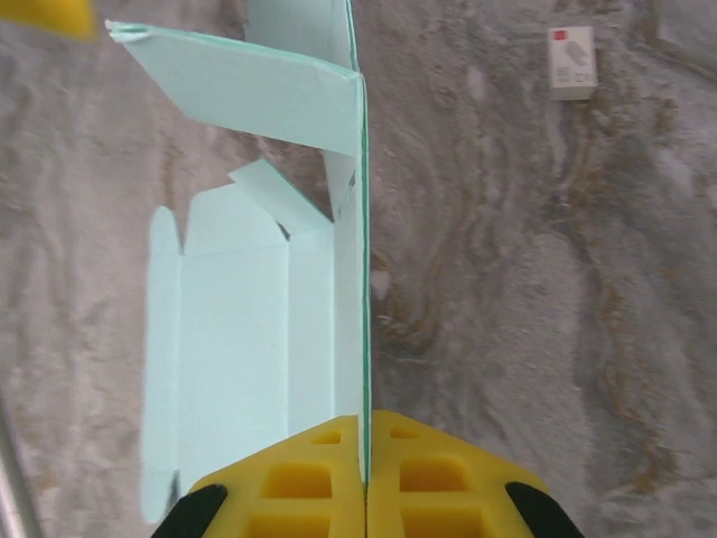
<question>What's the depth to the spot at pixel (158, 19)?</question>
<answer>0.43 m</answer>
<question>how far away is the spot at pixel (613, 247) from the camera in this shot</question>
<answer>0.29 m</answer>
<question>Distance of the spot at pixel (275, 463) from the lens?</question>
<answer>0.07 m</answer>
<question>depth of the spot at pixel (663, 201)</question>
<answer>0.30 m</answer>
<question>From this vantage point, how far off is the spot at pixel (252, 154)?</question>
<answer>0.36 m</answer>
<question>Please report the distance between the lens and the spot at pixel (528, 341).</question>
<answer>0.29 m</answer>
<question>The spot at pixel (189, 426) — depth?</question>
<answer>0.29 m</answer>
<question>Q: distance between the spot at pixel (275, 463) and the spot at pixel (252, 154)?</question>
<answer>0.33 m</answer>
